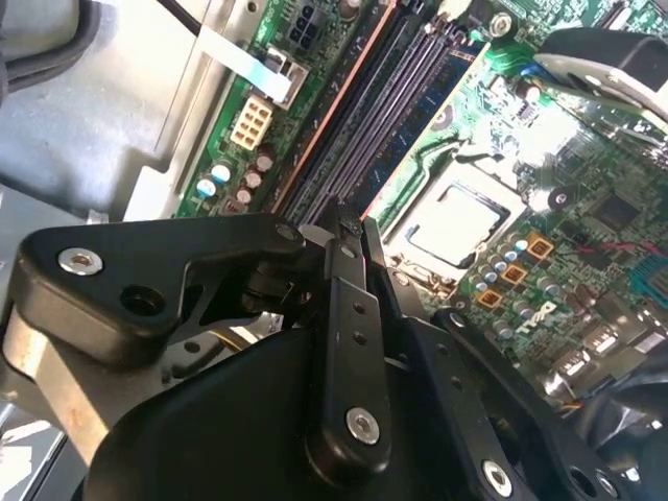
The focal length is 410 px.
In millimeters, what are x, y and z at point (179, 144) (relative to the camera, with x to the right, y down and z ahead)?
(-71, -48, 189)

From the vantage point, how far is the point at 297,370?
3.07 inches

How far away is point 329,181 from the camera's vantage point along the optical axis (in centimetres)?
18.1

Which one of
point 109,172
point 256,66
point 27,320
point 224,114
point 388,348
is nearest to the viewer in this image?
point 27,320

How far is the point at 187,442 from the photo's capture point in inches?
2.19

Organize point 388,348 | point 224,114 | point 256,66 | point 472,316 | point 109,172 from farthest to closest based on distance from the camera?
point 472,316 > point 109,172 > point 224,114 > point 256,66 > point 388,348

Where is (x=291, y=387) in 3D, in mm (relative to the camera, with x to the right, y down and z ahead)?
(-7, 24, 73)

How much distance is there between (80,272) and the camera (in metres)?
0.07

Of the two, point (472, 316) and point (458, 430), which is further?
point (472, 316)

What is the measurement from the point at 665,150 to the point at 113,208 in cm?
23.1

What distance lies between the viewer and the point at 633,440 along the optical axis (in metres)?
0.18

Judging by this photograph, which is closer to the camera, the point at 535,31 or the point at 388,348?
the point at 388,348

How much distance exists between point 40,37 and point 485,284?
23.1 centimetres

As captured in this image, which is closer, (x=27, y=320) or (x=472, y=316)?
(x=27, y=320)

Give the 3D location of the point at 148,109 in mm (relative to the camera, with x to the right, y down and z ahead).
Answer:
(-83, -64, 185)

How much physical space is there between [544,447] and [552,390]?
8.16 inches

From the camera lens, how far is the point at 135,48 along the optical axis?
173 millimetres

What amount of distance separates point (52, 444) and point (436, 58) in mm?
212

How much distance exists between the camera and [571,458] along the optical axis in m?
0.08

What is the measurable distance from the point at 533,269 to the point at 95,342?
0.692 ft

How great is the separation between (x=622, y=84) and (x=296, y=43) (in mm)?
106

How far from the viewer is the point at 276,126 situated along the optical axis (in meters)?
0.17

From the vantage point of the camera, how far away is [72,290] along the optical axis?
2.52 inches
